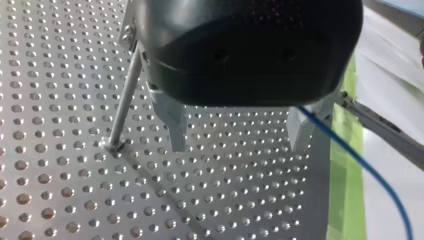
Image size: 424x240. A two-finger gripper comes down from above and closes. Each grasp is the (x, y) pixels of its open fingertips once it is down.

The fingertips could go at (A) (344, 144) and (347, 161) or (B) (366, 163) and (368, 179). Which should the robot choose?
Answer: B

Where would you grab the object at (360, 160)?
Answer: [[352, 155], [357, 173]]

